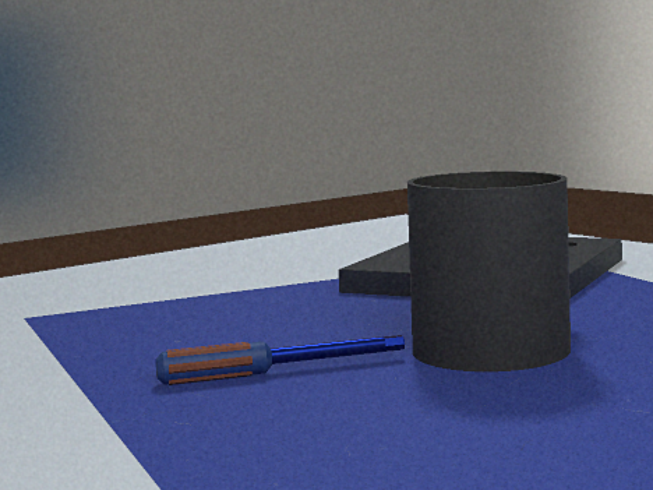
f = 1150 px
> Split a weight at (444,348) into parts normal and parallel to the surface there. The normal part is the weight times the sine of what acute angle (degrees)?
0 degrees
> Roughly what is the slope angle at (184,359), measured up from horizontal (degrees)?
52 degrees
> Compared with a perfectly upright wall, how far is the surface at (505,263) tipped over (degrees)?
0 degrees
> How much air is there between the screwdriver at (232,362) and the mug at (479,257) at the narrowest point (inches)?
0.2 inches
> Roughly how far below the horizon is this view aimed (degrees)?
9 degrees
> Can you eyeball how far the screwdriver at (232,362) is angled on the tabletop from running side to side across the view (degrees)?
13 degrees
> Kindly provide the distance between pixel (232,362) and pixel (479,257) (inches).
4.9 inches
